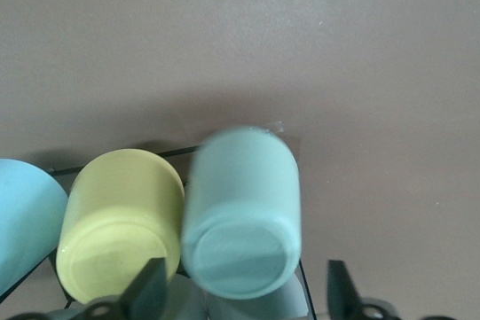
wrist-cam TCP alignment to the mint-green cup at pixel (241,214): 0.3 cm to the left, 3.0 cm up.
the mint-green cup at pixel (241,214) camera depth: 15.9 cm.
